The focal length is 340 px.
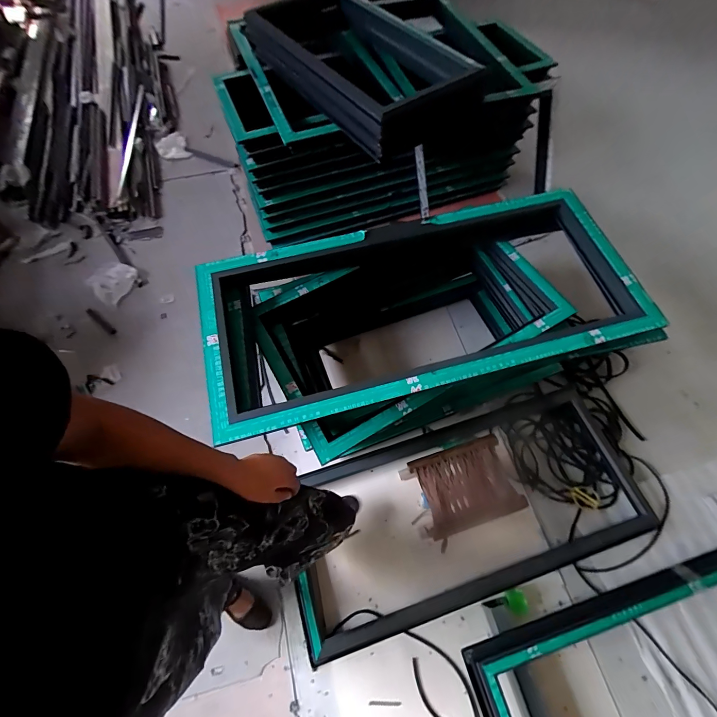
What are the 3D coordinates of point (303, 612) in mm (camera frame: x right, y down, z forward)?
(-184, 847, 1146)

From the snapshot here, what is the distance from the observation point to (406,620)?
1144 mm

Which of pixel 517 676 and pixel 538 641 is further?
pixel 517 676

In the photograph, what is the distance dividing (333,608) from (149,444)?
107.1 centimetres

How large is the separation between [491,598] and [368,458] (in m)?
0.639

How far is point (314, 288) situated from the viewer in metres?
1.227

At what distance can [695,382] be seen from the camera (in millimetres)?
1588

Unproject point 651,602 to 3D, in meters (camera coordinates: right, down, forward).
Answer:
(0.921, 0.766, 1.080)

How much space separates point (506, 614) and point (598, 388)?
1008mm

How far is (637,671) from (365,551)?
955 millimetres

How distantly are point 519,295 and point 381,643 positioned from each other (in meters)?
1.341

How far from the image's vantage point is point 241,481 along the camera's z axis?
54.2cm

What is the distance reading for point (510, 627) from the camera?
1.102 meters

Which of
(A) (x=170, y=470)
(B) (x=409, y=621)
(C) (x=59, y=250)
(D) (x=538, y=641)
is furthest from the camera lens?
(C) (x=59, y=250)

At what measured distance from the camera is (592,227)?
1164 millimetres

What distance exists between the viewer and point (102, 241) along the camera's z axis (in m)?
1.888

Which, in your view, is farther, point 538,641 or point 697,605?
point 697,605

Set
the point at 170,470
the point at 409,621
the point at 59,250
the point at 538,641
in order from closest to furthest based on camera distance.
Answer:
the point at 170,470
the point at 538,641
the point at 409,621
the point at 59,250

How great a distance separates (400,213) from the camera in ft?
6.342

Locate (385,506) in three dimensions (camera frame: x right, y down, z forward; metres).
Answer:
(0.102, 0.568, 1.324)

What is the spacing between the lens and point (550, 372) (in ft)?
4.567

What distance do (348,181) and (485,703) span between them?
2.036m
